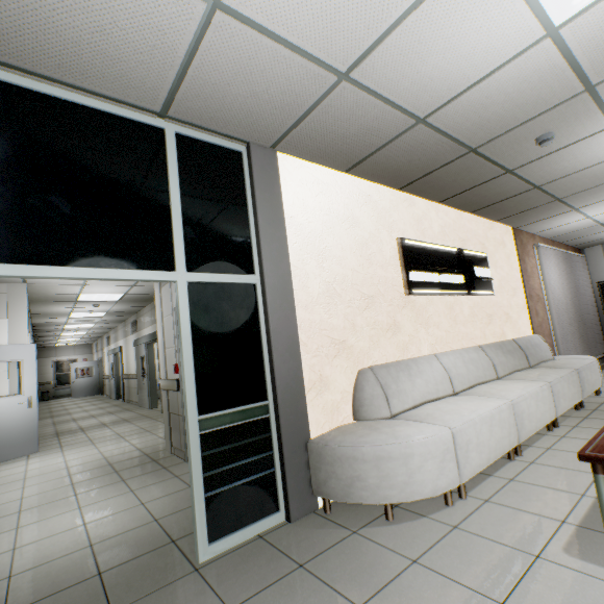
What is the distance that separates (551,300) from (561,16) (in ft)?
21.3

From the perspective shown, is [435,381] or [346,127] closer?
[346,127]

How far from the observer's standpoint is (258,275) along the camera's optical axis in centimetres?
296

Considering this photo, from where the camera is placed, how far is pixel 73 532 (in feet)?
9.42

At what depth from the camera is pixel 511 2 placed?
208 cm

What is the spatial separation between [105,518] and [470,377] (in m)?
4.30

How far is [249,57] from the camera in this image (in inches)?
87.1

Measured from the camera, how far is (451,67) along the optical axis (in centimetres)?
252

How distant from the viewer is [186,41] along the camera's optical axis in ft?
6.70

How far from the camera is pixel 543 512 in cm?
240

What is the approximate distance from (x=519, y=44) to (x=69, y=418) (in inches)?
532

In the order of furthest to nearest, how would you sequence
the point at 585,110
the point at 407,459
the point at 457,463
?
the point at 585,110, the point at 457,463, the point at 407,459

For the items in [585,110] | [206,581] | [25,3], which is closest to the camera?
[25,3]

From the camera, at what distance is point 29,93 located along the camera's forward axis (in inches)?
85.2

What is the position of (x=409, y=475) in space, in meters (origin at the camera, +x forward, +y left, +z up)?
(2.48, -0.80, -1.30)

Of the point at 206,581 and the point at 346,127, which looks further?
the point at 346,127

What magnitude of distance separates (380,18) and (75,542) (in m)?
4.46

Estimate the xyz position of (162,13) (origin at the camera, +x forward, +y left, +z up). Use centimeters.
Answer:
(186, 77, 159)

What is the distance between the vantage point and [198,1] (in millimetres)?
1831

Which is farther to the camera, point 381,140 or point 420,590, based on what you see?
point 381,140

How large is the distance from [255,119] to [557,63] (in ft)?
7.74

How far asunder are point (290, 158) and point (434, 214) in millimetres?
2667

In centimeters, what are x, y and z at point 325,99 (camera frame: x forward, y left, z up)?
(267, -18, 160)
